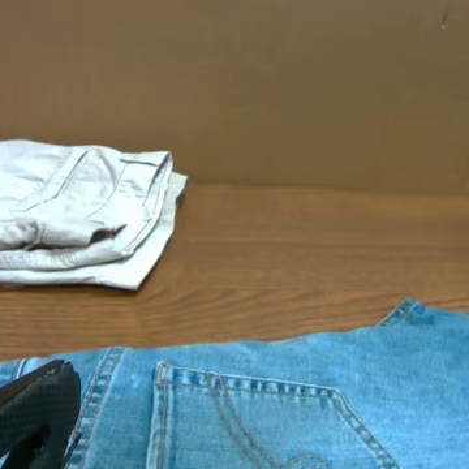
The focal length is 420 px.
<question>What's the hand-relative offset to the jeans at (328, 399)?</question>
<answer>Right: 0.033 m, down: 0.163 m and forward: 0.147 m</answer>
<question>In a straight line, how far is the off-white cloth at (39, 213) from the fingertips?</question>
<answer>0.406 m</answer>
